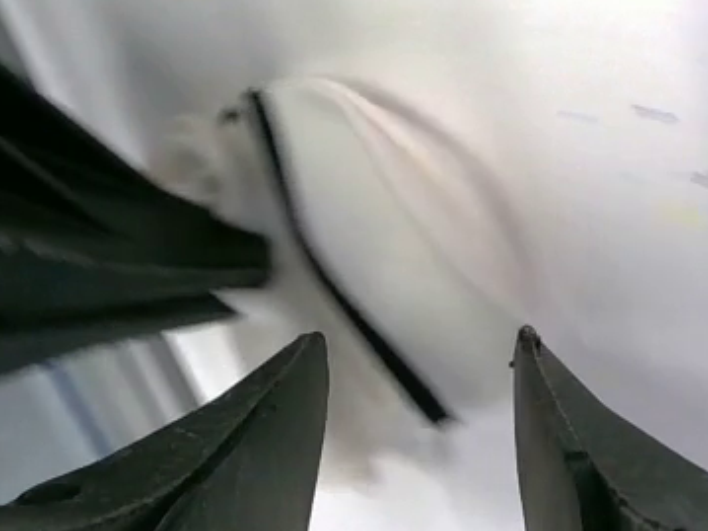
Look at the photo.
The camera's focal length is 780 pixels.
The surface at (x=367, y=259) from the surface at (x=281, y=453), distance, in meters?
0.08 meters.

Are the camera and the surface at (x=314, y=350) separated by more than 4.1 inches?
Yes.

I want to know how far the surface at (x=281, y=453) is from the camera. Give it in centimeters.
11 centimeters.

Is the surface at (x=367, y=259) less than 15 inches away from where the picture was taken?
Yes.

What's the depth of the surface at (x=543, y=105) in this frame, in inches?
5 inches.

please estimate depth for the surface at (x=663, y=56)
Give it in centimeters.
12 centimeters.

